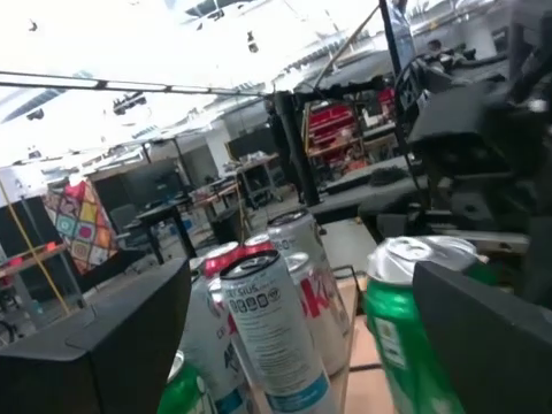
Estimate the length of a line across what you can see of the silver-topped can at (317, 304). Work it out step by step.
Actual size: about 12.4 cm
Opposite edges: (300, 253), (340, 368)
Size in pixels = sqrt((340 - 300)^2 + (368 - 253)^2) = 122 px
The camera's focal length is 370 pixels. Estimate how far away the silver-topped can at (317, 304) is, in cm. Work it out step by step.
Distance from the camera = focal length * actual size / size in pixels = 370 * 12.4 / 122 = 37.6 cm
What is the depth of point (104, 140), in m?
5.11
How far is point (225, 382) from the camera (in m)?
0.33
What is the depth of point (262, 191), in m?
5.26
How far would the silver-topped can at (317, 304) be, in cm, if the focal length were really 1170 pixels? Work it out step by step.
Distance from the camera = focal length * actual size / size in pixels = 1170 * 12.4 / 122 = 118.9 cm
